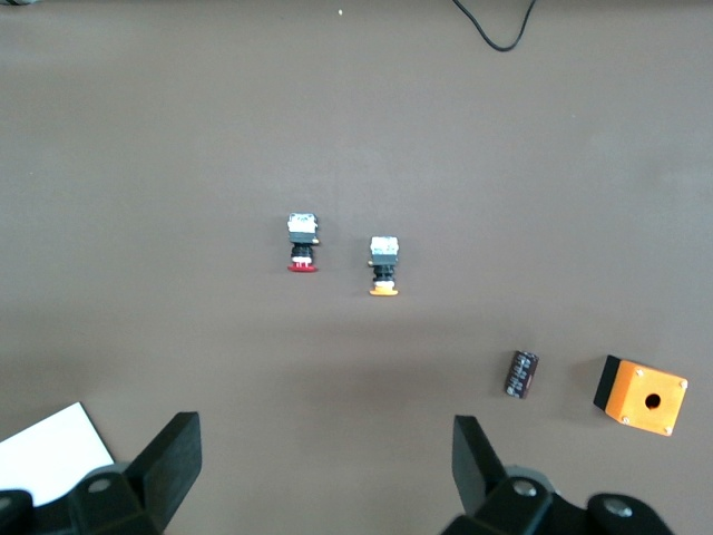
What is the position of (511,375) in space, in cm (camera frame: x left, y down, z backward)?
(-21.5, 14.9, -60.6)

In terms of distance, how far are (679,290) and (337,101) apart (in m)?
0.552

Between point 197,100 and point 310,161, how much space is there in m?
0.178

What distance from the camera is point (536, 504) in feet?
0.324

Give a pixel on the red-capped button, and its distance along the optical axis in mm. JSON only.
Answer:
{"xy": [301, 243], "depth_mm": 588}

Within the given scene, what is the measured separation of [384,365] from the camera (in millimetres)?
620

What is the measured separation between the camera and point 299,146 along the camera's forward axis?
60.0 centimetres

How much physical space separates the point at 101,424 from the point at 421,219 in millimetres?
555

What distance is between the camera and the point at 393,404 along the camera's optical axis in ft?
2.047

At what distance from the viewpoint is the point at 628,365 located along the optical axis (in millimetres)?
578

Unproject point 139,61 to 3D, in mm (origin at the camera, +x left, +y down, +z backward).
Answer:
(305, -288, -594)

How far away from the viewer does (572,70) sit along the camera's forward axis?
58.9 cm

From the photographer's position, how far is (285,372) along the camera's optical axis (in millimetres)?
623

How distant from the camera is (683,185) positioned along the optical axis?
0.598 metres

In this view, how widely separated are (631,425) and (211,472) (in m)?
0.590

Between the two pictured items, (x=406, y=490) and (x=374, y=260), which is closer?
(x=374, y=260)
